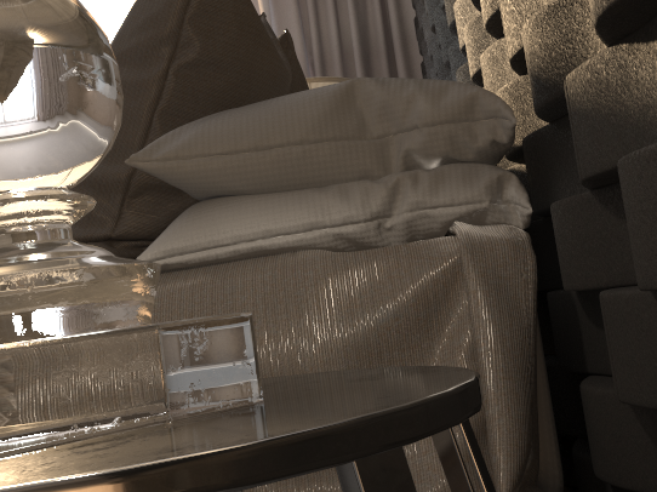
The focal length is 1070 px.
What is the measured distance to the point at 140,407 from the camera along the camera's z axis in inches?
21.0

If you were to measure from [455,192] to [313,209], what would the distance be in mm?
166

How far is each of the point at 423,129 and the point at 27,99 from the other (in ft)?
2.54

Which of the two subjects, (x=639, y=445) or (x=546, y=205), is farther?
(x=546, y=205)

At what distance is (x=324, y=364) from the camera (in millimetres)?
1134

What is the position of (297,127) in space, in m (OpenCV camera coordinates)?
(-0.04, -0.14, 1.30)

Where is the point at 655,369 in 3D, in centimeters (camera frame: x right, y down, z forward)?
(26, 10, 86)

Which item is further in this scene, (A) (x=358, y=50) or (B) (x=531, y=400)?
(A) (x=358, y=50)

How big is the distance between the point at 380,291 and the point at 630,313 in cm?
34

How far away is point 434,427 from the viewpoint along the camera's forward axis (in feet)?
1.56

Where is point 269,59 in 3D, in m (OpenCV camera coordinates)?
(-0.09, -0.30, 1.71)

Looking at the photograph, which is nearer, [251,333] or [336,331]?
[251,333]

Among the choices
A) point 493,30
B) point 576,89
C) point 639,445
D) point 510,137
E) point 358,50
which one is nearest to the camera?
point 576,89

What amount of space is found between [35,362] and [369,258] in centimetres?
72

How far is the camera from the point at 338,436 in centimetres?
43

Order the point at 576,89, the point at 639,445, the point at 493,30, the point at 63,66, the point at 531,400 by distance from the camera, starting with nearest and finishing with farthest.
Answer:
the point at 63,66, the point at 576,89, the point at 639,445, the point at 531,400, the point at 493,30

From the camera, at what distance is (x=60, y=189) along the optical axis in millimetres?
590

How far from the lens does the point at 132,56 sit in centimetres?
160

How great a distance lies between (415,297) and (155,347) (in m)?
0.64

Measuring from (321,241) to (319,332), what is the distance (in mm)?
138

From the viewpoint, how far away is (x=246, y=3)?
1.61 metres

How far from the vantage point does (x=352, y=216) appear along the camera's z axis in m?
1.24

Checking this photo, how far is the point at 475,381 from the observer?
21.2 inches
